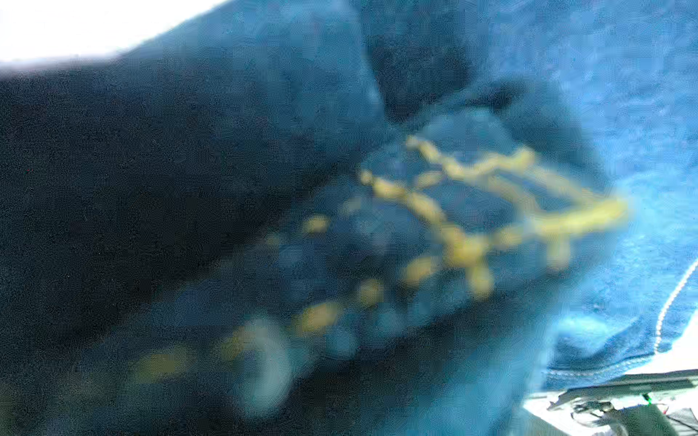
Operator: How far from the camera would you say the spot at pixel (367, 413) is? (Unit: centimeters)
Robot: Somewhere near 6.3cm.
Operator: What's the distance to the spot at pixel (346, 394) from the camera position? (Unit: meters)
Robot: It's roughly 0.066m from the lens.
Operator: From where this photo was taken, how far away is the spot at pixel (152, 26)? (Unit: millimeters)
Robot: Close to 61mm.
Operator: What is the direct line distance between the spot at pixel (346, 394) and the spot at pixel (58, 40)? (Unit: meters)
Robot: That's roughly 0.110m.
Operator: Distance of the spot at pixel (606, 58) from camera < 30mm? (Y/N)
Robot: N
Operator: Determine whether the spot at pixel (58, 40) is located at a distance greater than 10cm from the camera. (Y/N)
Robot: N
